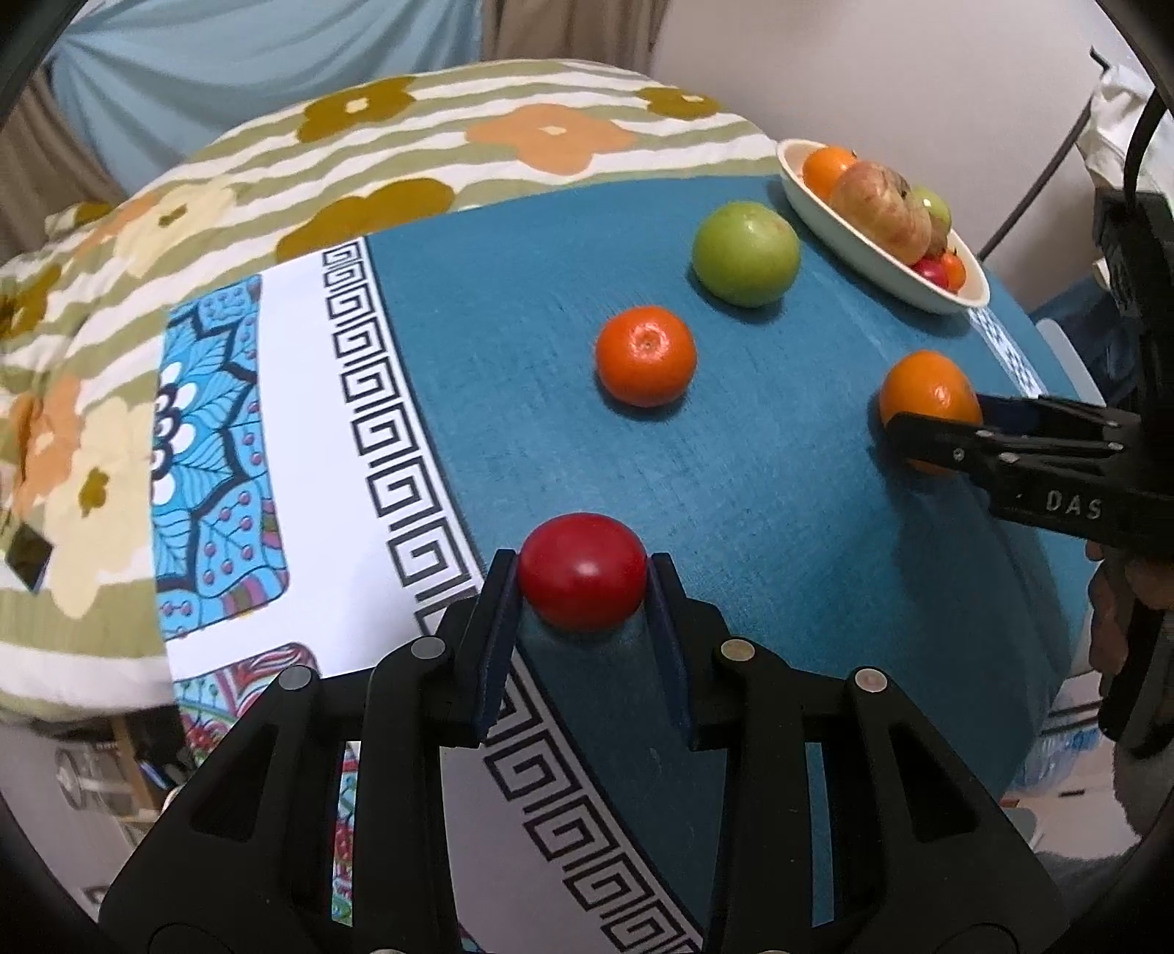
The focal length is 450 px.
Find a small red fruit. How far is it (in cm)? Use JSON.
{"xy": [582, 571], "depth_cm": 9.9}
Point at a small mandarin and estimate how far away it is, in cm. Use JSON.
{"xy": [644, 357], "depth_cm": 14.9}
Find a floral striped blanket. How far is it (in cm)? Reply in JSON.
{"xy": [478, 155], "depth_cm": 57.5}
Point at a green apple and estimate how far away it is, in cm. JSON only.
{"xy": [747, 254], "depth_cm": 17.5}
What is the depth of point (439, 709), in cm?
6.2
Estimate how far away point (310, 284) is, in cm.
18.6
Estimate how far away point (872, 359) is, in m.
0.21
